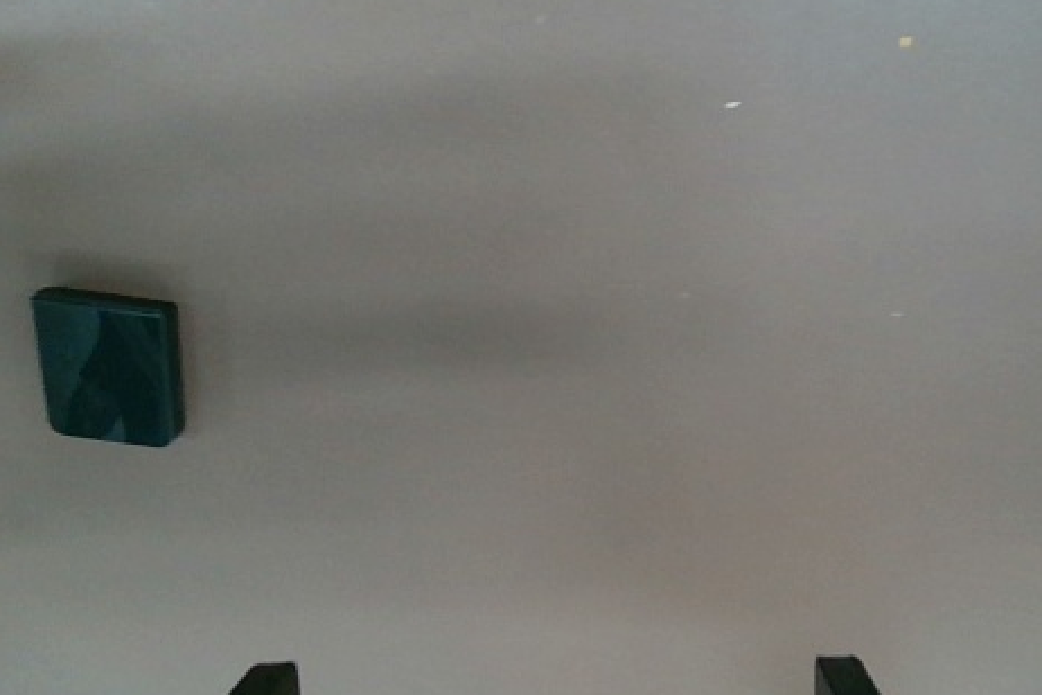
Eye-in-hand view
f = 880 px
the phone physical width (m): 0.076
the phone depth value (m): 0.468
